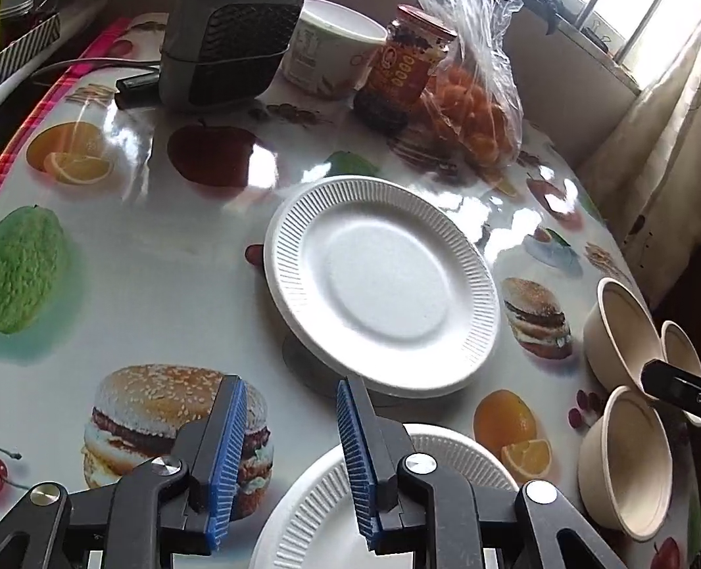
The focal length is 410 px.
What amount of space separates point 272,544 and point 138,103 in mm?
345

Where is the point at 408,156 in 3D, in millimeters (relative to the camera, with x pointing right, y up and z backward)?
(63, 133, -406)

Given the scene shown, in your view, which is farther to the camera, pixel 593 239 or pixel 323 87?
pixel 593 239

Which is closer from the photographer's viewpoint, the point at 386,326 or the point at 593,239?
the point at 386,326

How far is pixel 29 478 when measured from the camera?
0.416 feet

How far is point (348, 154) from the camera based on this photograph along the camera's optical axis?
1.185 ft

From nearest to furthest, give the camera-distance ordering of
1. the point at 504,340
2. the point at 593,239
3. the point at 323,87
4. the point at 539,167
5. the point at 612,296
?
1. the point at 504,340
2. the point at 612,296
3. the point at 323,87
4. the point at 593,239
5. the point at 539,167

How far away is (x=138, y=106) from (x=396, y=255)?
25.3cm

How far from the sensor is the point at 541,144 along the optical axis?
0.611 metres

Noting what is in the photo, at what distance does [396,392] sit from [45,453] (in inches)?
7.40

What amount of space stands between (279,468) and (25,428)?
0.130 meters

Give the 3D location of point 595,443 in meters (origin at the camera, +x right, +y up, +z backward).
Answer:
(0.190, -0.116, -0.248)

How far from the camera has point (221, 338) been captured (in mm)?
212

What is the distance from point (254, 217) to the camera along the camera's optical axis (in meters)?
0.272

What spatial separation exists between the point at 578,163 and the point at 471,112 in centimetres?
54.8

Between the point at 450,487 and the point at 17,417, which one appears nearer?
the point at 450,487

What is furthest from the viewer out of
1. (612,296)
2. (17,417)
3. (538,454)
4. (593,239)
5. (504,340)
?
(593,239)

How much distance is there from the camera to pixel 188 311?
0.697 feet

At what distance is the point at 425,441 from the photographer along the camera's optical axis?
0.197 m

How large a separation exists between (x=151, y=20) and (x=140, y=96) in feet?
0.705

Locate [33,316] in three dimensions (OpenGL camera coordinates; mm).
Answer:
(-169, -18, -168)

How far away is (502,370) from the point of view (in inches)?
11.28

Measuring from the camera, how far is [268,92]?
1.239 ft
